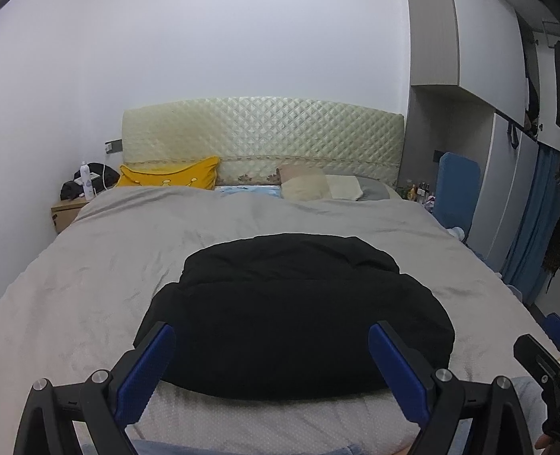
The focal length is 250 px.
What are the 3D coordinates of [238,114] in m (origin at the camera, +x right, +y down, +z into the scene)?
(-0.230, -0.652, 1.294)

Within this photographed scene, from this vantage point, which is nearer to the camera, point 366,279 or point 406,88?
point 366,279

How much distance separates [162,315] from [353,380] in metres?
0.305

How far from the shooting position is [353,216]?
968mm

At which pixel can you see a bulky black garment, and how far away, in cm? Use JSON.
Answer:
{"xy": [296, 314], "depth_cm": 33.0}

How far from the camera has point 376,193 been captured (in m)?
1.198

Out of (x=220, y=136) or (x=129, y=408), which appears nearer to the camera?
(x=129, y=408)

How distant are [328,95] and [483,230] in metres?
1.322

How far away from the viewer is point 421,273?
0.652m

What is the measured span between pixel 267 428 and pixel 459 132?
187.1 centimetres

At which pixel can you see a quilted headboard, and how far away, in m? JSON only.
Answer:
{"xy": [264, 134], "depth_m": 1.351}

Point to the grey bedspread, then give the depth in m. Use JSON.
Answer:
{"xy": [76, 286], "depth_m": 0.511}

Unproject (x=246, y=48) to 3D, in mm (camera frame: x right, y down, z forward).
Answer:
(-190, -1092, 1186)

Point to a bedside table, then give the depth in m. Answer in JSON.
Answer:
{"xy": [66, 212], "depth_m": 1.068}

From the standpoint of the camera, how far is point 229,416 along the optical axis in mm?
285

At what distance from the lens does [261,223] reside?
89.5 cm

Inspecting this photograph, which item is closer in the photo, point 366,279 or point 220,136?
point 366,279

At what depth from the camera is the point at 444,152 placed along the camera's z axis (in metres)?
1.443

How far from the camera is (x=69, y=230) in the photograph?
79.4cm

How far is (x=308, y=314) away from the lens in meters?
0.331

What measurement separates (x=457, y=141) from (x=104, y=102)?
7.922 ft
